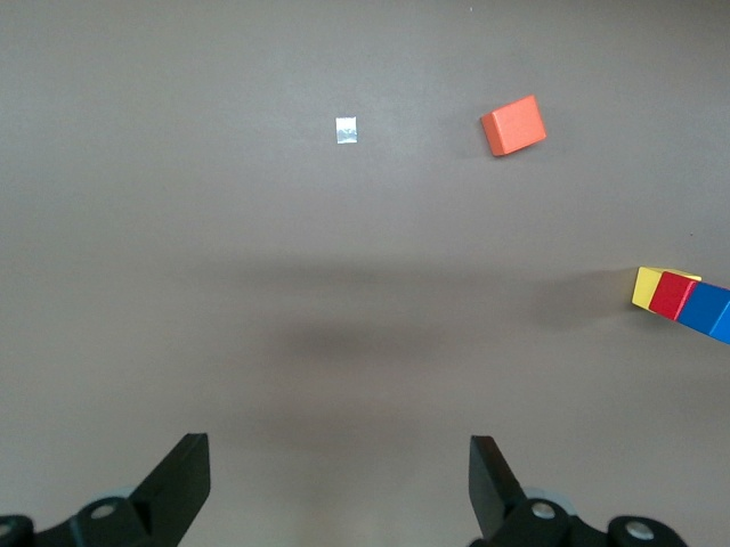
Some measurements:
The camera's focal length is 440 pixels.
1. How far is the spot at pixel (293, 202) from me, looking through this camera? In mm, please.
547 millimetres
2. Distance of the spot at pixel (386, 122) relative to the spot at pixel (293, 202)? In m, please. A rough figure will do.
0.15 metres
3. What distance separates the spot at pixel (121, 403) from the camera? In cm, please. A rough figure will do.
61 centimetres
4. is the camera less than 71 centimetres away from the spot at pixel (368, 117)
yes
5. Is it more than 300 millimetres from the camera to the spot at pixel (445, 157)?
yes
